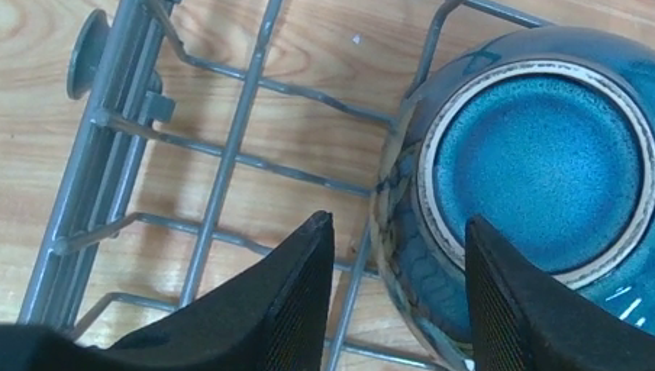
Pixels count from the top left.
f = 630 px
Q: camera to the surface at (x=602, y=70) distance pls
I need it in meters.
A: Close to 0.151 m.
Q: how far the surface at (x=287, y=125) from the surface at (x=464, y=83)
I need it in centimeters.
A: 9.2 cm
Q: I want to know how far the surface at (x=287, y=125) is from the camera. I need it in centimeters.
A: 23.8 cm or so.
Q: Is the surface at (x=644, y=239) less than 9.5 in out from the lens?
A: Yes.
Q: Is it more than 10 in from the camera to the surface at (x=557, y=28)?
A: No.
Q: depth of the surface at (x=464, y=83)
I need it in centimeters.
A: Roughly 16.1 cm.
